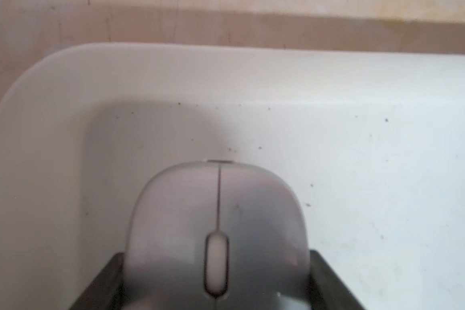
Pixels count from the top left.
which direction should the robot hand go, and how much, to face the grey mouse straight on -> Correction is 0.2 centimetres to the right and 1.7 centimetres up.
